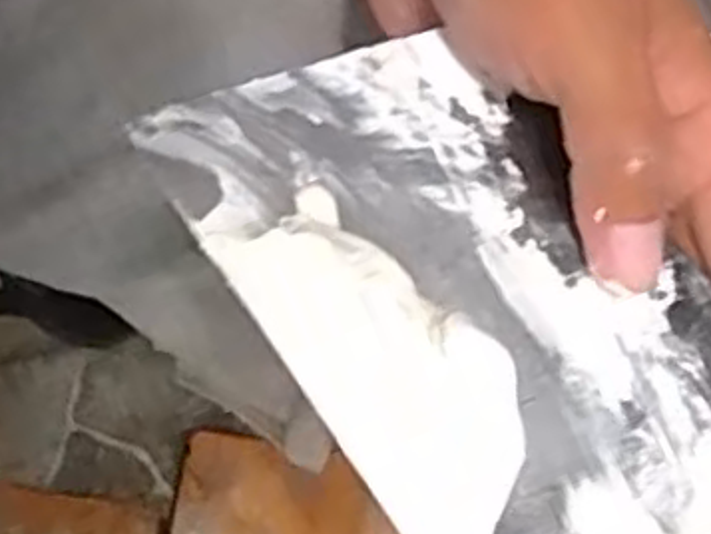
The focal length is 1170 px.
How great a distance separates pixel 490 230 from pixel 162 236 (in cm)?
16.4

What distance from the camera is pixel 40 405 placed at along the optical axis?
2.358ft

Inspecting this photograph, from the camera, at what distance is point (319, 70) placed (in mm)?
265

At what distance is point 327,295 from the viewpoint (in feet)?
0.759

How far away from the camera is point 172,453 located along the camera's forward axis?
2.314ft

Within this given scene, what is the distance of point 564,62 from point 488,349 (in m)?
0.062

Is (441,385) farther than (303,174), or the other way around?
(303,174)

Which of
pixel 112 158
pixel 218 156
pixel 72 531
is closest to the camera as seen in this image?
pixel 218 156

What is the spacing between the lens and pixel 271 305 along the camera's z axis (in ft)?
0.764

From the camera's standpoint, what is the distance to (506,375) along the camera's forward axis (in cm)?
22.3

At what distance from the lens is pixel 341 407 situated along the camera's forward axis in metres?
0.226

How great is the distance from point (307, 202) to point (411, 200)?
24 millimetres

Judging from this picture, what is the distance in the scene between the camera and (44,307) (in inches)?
27.72

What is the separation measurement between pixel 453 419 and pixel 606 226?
0.055 metres

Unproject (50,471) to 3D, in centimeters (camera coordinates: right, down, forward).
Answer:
(-18.1, 12.1, 70.2)

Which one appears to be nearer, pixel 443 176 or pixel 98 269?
pixel 443 176

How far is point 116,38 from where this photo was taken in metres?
0.395

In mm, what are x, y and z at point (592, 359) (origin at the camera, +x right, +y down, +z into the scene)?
(50, 20, 243)

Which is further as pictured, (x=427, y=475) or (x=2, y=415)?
(x=2, y=415)

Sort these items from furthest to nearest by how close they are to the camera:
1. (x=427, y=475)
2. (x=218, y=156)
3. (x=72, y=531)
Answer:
(x=72, y=531) → (x=218, y=156) → (x=427, y=475)

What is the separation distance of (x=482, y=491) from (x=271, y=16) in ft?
0.645

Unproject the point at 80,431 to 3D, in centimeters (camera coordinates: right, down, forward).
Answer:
(-16.6, 9.9, 71.3)

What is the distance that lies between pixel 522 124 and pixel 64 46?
0.199 meters
